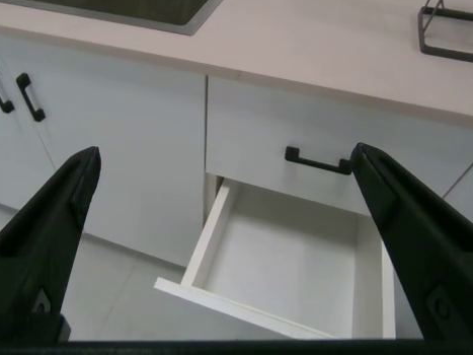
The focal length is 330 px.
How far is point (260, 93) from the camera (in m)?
0.468
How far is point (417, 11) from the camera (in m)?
0.591
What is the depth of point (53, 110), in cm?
63.8
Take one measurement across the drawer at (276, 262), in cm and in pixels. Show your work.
True size ≈ 32.6 cm
Opposite edges: (199, 241), (393, 295)
Size in pixels = sqrt((393 - 199)^2 + (295 - 241)^2) = 201 px
